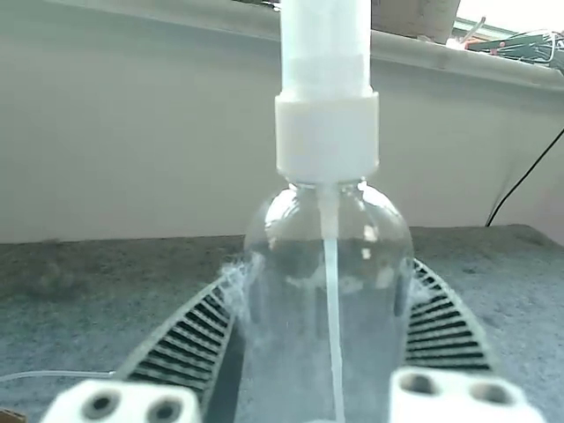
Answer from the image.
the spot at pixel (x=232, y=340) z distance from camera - 0.104 m
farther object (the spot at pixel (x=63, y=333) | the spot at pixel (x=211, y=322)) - the spot at pixel (x=63, y=333)
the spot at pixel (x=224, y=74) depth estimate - 0.421 m
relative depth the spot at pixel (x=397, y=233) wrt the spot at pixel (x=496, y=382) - 0.028 m
